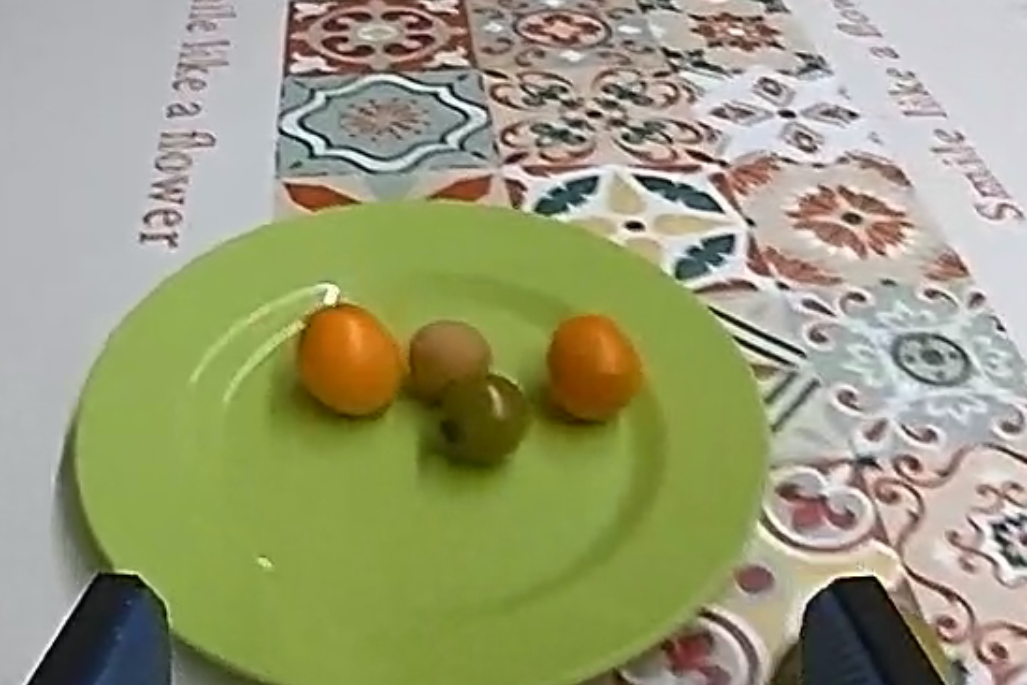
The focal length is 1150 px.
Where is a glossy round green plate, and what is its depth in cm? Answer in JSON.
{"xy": [313, 582], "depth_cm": 32.6}
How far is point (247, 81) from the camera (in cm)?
56.5
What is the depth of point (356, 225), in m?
0.440
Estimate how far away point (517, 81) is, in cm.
57.4
